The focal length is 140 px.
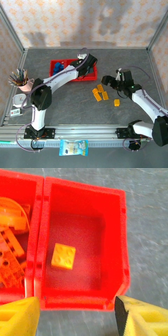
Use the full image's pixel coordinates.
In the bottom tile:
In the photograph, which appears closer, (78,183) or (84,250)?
(78,183)

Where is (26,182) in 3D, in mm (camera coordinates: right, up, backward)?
(-80, 96, -183)

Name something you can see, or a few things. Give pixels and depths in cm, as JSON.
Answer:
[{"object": "red tray", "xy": [82, 302], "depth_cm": 20.1}]

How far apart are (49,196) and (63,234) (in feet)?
0.280

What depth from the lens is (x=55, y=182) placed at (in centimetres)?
18.6

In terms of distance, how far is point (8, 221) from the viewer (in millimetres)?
183

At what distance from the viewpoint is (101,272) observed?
250 millimetres

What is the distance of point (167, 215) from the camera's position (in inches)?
12.94

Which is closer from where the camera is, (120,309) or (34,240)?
(120,309)

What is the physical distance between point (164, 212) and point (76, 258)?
23.7 cm

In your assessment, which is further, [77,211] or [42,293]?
[77,211]

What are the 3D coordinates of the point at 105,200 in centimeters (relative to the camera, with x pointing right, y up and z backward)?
(3.4, 8.2, -21.9)

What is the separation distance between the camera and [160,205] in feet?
1.081

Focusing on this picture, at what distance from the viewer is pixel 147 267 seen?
11.20 inches

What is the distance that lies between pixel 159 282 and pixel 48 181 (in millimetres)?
272

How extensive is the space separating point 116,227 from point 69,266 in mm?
91

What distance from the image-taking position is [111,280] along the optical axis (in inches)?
8.25

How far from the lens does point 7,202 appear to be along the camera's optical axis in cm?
20.9
